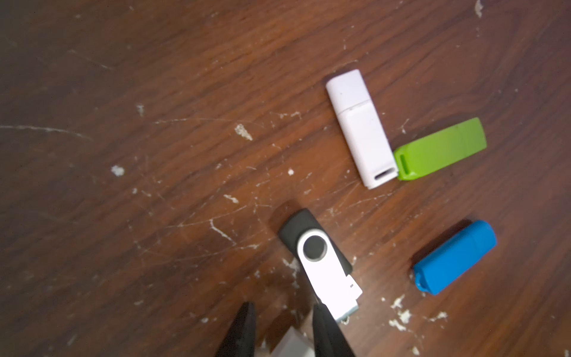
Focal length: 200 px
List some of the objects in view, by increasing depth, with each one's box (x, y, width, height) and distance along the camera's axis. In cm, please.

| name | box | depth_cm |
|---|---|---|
| white USB drive | [326, 70, 72, 119] | 10.3 |
| green USB drive | [394, 118, 93, 62] | 10.9 |
| blue USB drive | [413, 220, 84, 75] | 11.1 |

